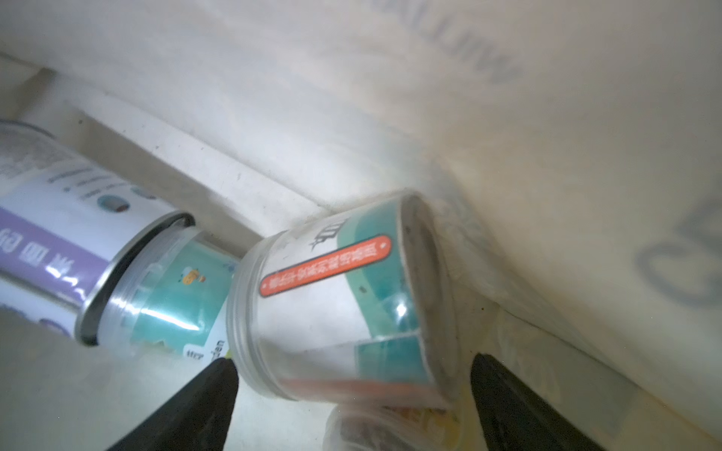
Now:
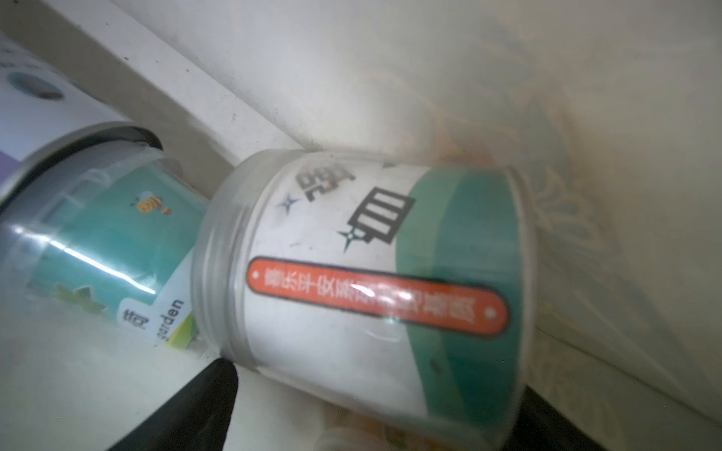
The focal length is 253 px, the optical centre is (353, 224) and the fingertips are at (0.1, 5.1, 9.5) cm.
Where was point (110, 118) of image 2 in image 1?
[162, 213]
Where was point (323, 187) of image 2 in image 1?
[303, 232]
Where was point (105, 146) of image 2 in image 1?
[162, 234]
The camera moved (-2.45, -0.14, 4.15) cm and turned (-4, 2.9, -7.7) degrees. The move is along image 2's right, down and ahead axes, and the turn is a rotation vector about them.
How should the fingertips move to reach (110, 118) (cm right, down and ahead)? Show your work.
Match in image 1: (162, 213)
Lens distortion: small, but non-square pixels can throw off triangulation
Estimated depth ≈ 8.4 cm
Right of the camera ≈ -8.1 cm
Down from the camera ≈ -3.3 cm
From the fingertips = (right, down, depth) - fingertips = (-8.1, -3.3, 8.4) - (0.1, 5.1, 9.5) = (-8.2, -8.4, -1.1) cm
Between the fingers? no
